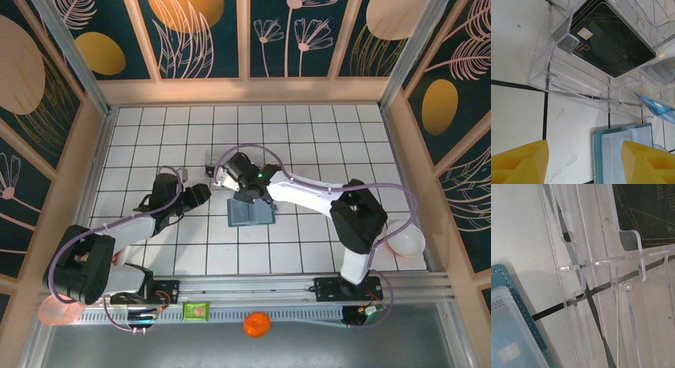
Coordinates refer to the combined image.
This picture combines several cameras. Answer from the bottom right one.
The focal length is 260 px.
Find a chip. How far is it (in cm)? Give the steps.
Position in the image: (512, 351)
Edges: (500, 357), (519, 348)
Size in the image = √((519 − 500)² + (357 − 348)²) = 21 px
True size ≈ 1.1 cm
Distance from the camera = focal length × true size ÷ size in the image = 260 × 1.1 ÷ 21 = 13.6 cm
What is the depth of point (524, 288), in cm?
15.6
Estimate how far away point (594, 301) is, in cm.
17.6
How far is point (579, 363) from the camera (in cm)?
17.6
